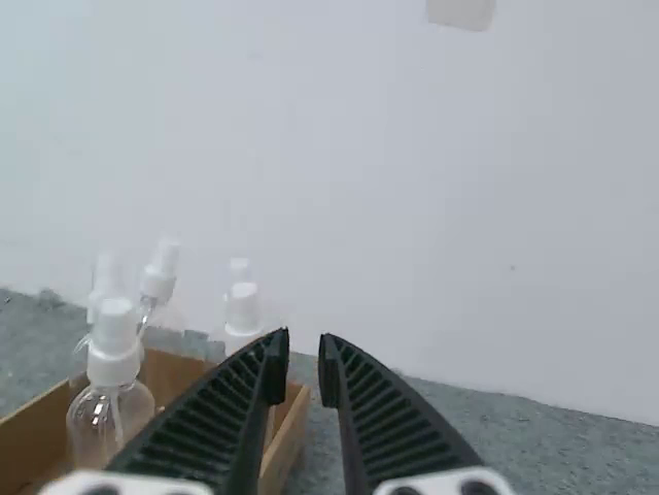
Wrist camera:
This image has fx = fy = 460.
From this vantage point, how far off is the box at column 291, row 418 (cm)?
Maybe 33.9 cm.

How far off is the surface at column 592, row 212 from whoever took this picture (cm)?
The camera is 46.0 cm from the surface at column 592, row 212.

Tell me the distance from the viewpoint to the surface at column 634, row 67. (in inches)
About 16.2 in from the camera.

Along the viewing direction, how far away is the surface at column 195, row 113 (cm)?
The surface at column 195, row 113 sits about 50.8 cm away.

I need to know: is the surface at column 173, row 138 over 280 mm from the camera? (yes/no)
Yes.

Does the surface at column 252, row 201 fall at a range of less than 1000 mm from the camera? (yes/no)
Yes.

